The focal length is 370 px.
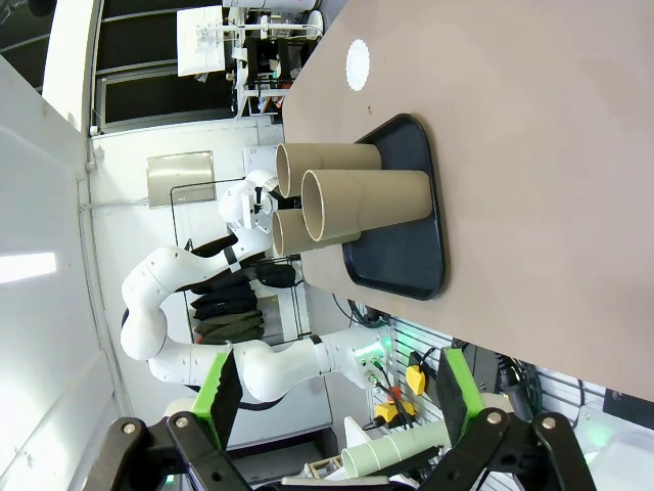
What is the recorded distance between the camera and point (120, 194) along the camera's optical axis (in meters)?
3.704

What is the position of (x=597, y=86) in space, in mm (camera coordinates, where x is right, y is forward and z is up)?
(216, 220, 138)

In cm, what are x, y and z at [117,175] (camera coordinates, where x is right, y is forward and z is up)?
(-240.4, 367.7, 93.5)

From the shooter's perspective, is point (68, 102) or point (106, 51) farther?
point (106, 51)

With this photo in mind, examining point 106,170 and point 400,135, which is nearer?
point 400,135

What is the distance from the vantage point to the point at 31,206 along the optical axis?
7.215 ft

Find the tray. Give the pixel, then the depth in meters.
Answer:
[404, 247], 0.561 meters

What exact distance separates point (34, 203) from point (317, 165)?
289.4 cm

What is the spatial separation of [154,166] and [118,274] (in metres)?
1.297

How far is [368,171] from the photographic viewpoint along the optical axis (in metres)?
0.450

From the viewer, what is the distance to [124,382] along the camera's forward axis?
3812 mm

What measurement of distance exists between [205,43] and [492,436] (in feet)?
11.160

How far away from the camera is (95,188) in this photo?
3.597m

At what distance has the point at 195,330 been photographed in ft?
12.690

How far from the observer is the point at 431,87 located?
1.411 feet

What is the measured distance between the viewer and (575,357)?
285 millimetres

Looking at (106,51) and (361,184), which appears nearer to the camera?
(361,184)

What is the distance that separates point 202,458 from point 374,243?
0.596m
